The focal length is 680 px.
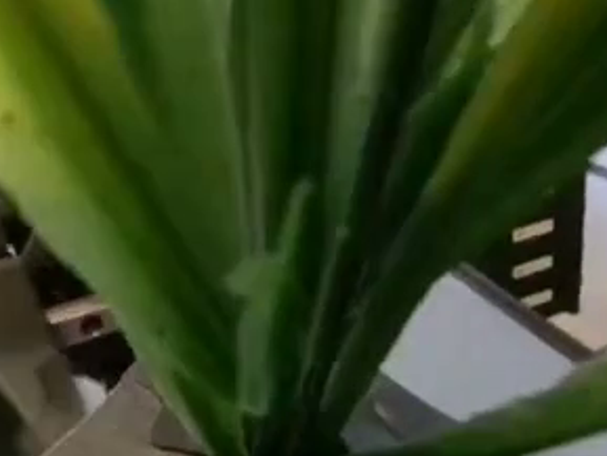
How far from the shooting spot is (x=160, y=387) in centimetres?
7.1

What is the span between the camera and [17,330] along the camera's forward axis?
0.492 feet

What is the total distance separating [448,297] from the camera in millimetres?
526

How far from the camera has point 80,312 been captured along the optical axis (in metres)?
0.179

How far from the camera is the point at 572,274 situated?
776 millimetres

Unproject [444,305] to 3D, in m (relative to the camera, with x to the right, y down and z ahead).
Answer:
(0.097, 0.055, 0.516)

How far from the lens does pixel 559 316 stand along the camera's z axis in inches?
31.46

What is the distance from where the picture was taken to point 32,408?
0.154 metres

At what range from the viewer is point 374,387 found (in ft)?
0.250

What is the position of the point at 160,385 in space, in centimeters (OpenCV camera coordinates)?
(-1.5, 1.7, 7.2)

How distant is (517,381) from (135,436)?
0.406 metres

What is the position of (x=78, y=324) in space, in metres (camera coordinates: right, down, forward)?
(-0.061, 0.027, 0.179)

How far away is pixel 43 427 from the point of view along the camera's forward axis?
155mm
